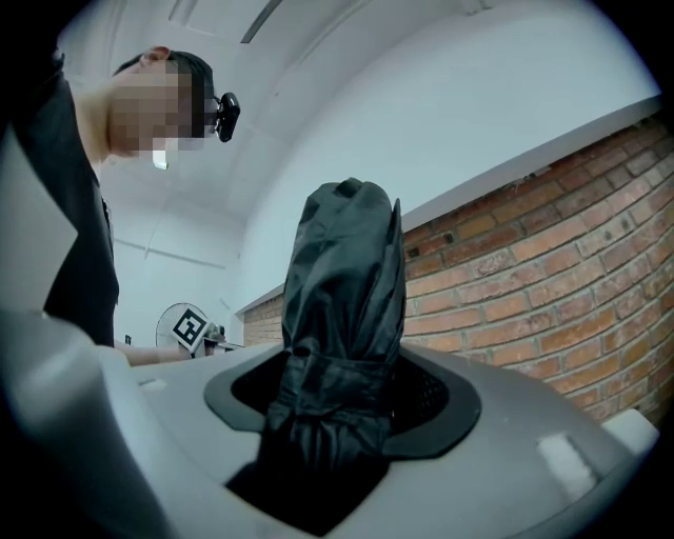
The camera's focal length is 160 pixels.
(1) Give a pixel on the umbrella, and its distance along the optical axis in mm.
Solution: (345, 284), 81 mm
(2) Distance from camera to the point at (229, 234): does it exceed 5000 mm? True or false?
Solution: false
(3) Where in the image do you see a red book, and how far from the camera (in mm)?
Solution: not in view
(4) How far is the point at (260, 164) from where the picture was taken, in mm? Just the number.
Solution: 1755
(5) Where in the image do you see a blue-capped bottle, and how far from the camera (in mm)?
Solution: blue-capped bottle not visible
